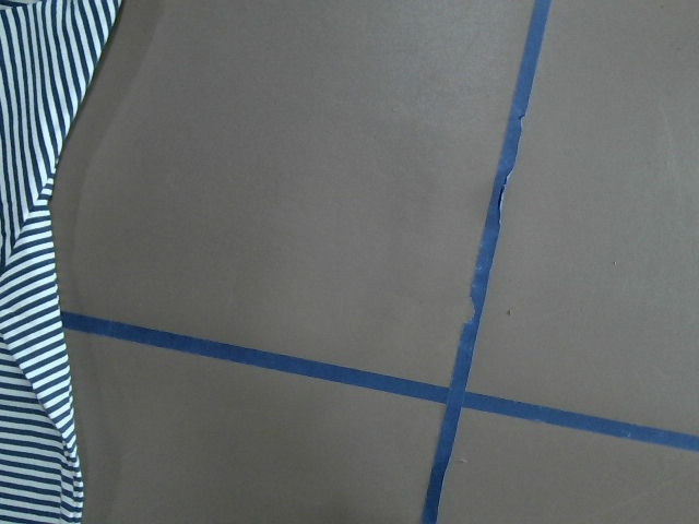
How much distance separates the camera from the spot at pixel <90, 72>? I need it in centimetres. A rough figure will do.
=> 28 cm
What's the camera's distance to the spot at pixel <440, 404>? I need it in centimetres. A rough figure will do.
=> 31 cm
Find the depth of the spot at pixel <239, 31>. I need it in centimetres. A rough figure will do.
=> 30 cm
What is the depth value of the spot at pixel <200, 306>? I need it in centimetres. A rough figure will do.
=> 30 cm
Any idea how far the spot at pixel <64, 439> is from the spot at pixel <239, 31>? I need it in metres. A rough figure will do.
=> 0.25 m
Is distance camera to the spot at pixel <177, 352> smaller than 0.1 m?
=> No
